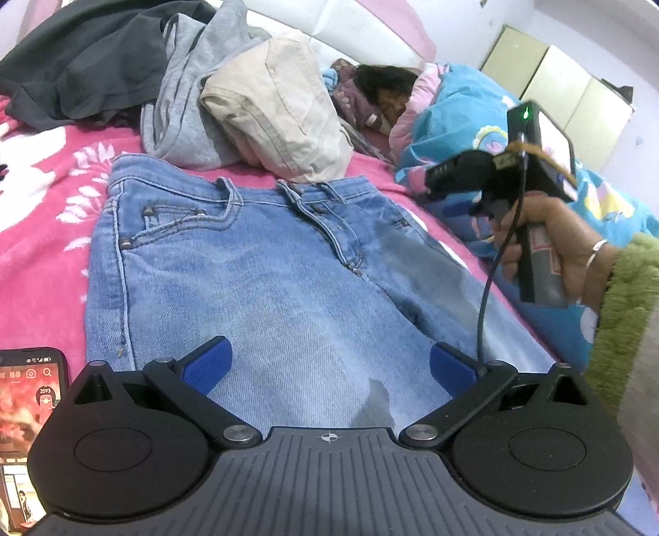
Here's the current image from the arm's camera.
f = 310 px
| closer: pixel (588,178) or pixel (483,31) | pixel (588,178) |
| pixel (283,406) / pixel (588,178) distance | 60 cm |
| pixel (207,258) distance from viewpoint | 18 cm |
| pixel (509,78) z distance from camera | 149 cm |
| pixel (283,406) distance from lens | 13 cm |
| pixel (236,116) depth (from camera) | 27 cm |
